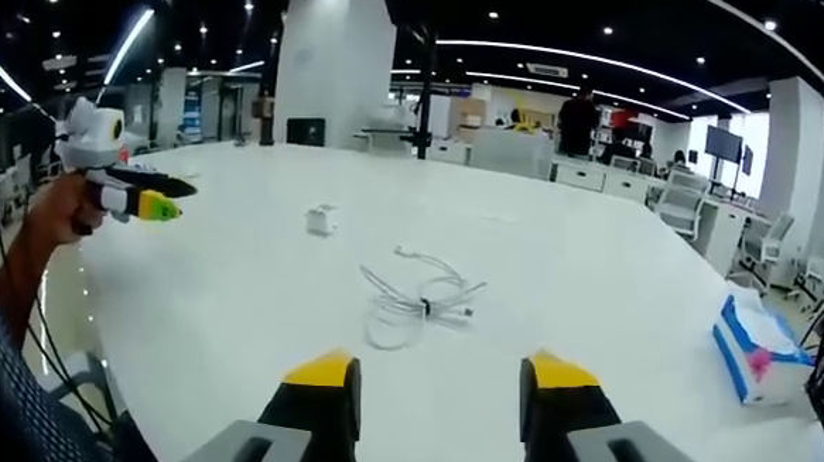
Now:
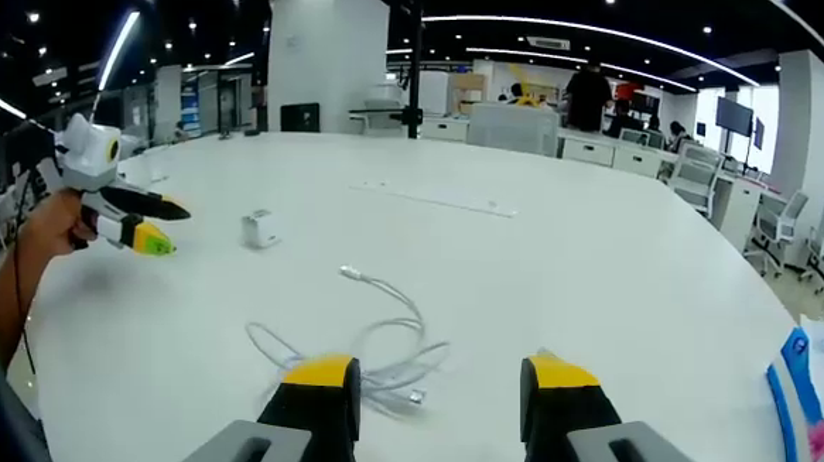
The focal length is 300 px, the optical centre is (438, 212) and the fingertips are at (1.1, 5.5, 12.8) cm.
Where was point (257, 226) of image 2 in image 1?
[322, 217]
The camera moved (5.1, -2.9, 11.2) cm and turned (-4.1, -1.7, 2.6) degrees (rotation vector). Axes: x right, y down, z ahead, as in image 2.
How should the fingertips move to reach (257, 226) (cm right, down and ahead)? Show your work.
In image 1: (322, 217)
Lens distortion: too large to triangulate
Estimated depth ~ 28.0 cm
Right of the camera ~ -19.5 cm
Down from the camera ~ 1.6 cm
From the fingertips = (right, down, depth) - fingertips = (-19.5, 1.6, 28.0) - (1.1, 5.5, 12.8) = (-20.6, -3.9, 15.2) cm
Between the fingers? no
